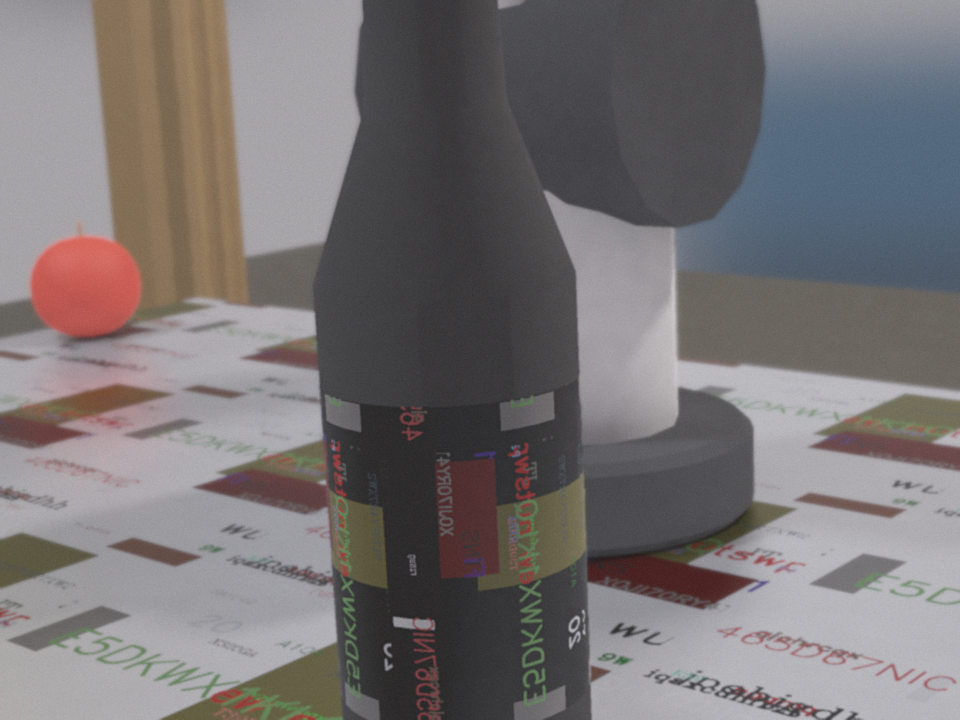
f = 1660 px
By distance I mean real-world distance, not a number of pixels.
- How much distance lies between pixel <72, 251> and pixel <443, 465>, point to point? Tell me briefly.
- From pixel <72, 251> to pixel <443, 465> it is 733mm.
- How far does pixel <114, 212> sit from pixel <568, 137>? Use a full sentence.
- The vector from pixel <568, 137> to pixel <114, 212> has a length of 3855mm.
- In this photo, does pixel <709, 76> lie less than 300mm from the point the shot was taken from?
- Nope.
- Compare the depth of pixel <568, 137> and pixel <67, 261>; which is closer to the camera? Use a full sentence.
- For pixel <568, 137> versus pixel <67, 261>, closer to the camera is pixel <568, 137>.
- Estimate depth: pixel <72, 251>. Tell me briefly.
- Pixel <72, 251> has a depth from the camera of 1041mm.
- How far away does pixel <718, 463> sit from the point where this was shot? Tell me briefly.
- Pixel <718, 463> has a depth from the camera of 614mm.
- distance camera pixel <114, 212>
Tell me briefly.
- The estimated depth of pixel <114, 212> from the camera is 4293mm.
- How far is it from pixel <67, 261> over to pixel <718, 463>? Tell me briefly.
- Going straight from pixel <67, 261> to pixel <718, 463> covers 555mm.
